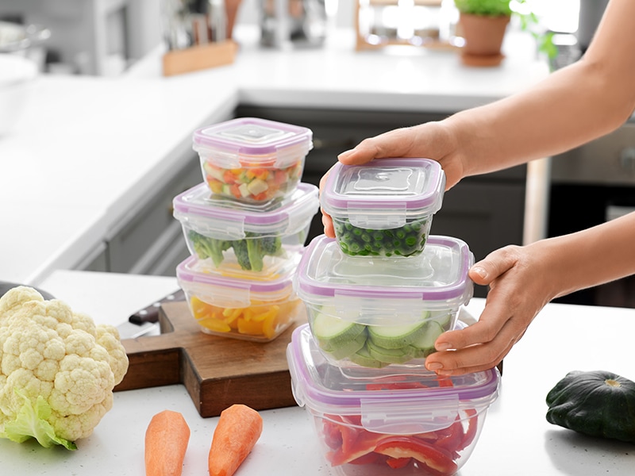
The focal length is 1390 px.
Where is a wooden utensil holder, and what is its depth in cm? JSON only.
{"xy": [199, 58], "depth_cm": 252.9}
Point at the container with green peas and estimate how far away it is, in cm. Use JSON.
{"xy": [384, 205], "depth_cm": 117.2}
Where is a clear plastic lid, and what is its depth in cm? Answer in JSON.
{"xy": [385, 391], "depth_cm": 117.0}
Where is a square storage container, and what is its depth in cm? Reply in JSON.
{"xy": [382, 301], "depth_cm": 116.4}
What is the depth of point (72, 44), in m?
3.004
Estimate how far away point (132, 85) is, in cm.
243.3
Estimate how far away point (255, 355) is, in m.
1.358
